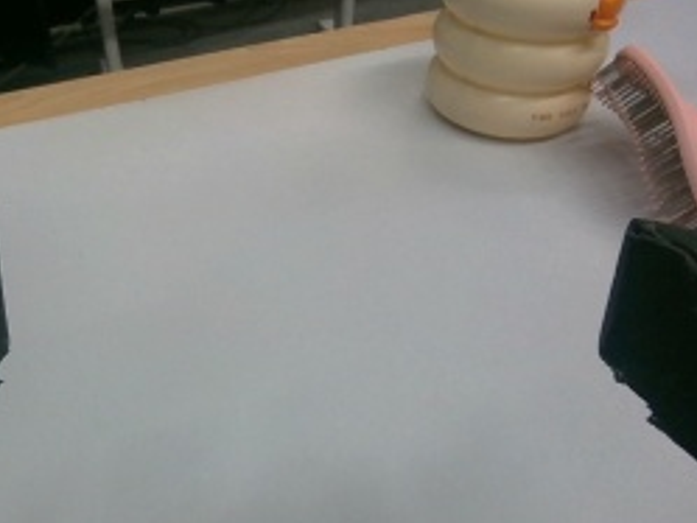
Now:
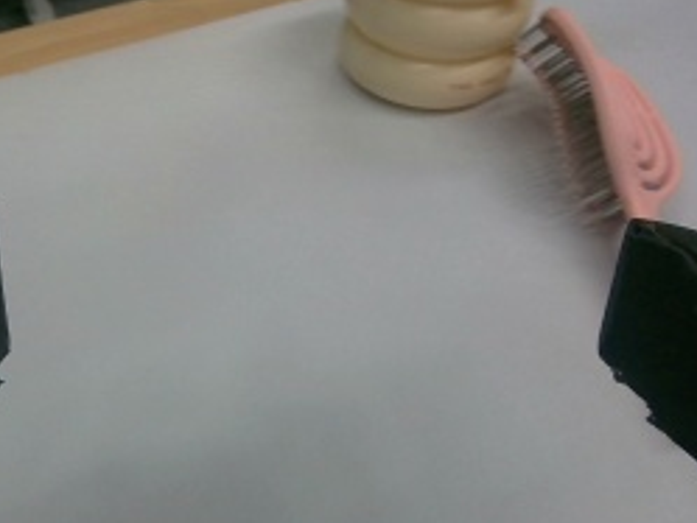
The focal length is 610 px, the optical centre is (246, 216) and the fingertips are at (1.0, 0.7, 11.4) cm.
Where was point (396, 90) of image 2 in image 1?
[479, 121]
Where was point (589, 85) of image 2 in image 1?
[666, 111]
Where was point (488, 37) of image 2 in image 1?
[568, 73]
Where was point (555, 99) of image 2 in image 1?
[633, 128]
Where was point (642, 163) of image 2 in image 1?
out of view
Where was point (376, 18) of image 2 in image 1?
[463, 55]
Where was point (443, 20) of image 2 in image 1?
[527, 56]
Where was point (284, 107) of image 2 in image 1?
[375, 134]
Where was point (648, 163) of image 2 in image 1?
out of view
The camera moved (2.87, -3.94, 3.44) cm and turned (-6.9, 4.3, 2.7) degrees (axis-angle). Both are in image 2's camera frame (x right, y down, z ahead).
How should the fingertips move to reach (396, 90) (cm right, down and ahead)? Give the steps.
In image 1: (479, 121)
Lens distortion: small
Corrected for the turn = (479, 121) rotated by (6.9, -4.3, -2.7) degrees = (427, 37)
Parallax in y = 37 - 90 = -53 px
Pixels from centre = 37 - 216 = -179 px
Depth = (focal length * move down - pixels from centre * move ahead) / parallax = (610 * (-3.94) - (-179) * 3.44) / (-53) = (-2403.4 - (-615.76)) / (-53) = -1787.64 / (-53) = 33.7 cm
Right of the camera = (x - centre x) * depth / focal length = (396 - 246) * 33.7 / 610 = 8.3 cm
Down from the camera = (y - centre y) * depth / focal length = (90 - 216) * 33.7 / 610 = -7.0 cm
From the fingertips = (right, down, depth) - fingertips = (8.3, -7.0, 33.7) - (1.0, 0.7, 11.4) = (7.3, -7.7, 22.3) cm
Between the fingers? no
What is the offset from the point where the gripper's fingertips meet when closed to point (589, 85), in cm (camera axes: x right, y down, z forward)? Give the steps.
In image 1: (666, 111)
Lens distortion: small
Corrected for the turn = (666, 111) rotated by (6.9, -4.3, -2.7) degrees = (606, 22)
Parallax in y = 22 - 85 = -63 px
Pixels from centre = 22 - 216 = -194 px
Depth = (focal length * move down - pixels from centre * move ahead) / parallax = (610 * (-3.94) - (-194) * 3.44) / (-63) = (-2403.4 - (-667.36)) / (-63) = -1736.04 / (-63) = 27.6 cm
Right of the camera ~ 15.7 cm
Down from the camera ~ -6.0 cm
From the fingertips = (right, down, depth) - fingertips = (15.7, -6.0, 27.6) - (1.0, 0.7, 11.4) = (14.7, -6.7, 16.2) cm
Between the fingers? no
